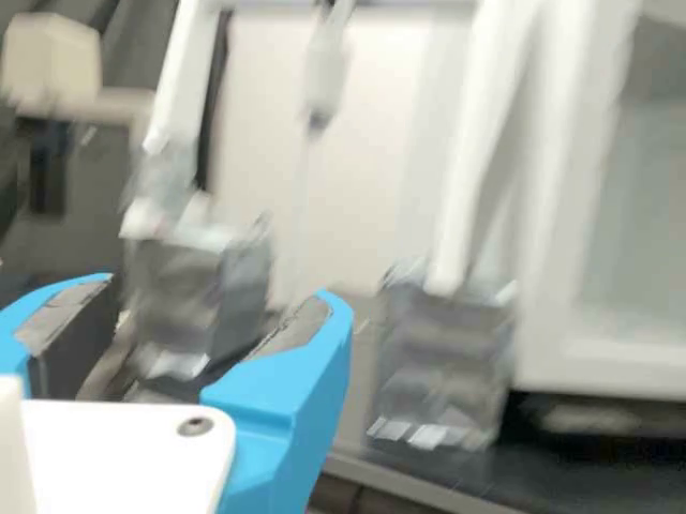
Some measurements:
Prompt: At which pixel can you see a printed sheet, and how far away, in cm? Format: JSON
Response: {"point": null, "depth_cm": null}

